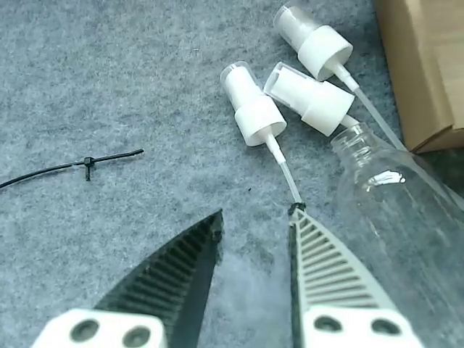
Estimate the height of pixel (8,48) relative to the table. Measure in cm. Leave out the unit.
0.0
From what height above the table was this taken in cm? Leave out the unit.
17.5
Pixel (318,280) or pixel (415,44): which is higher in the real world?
pixel (318,280)
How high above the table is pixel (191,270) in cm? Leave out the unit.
7.4
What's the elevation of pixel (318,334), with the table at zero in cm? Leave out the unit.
9.6
